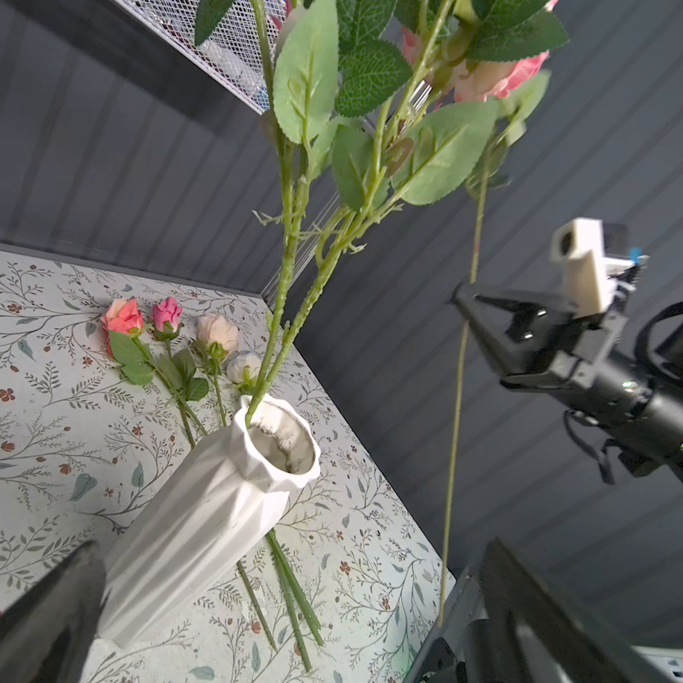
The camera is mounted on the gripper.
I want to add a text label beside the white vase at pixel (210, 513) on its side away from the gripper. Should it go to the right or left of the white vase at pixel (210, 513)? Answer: left
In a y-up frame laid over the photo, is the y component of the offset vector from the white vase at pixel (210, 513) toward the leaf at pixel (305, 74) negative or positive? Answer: positive
